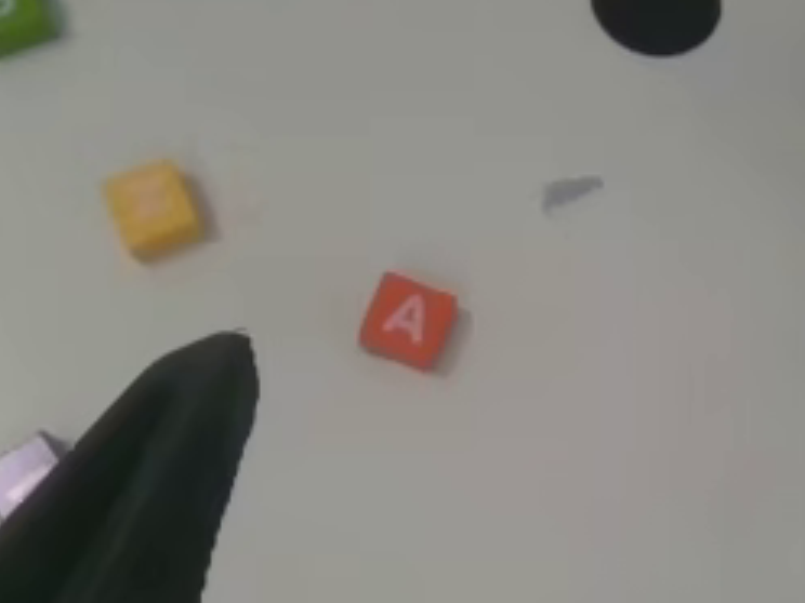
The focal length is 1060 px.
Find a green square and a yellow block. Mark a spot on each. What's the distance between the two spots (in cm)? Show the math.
Green square: at (1, 1), depth ≈ 42.0 cm
Yellow block: at (147, 196), depth ≈ 40.7 cm
Difference in the image plane ≈ 10.4 cm
Depth difference = 42.0 - 40.7 = 1.3 cm
Total distance = √(difference in the image plane² + depth difference²) = √(10.4² + 1.3²) = 10.5 cm
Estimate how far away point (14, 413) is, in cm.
39.8
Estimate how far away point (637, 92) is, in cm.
45.9
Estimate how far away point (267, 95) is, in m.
0.44
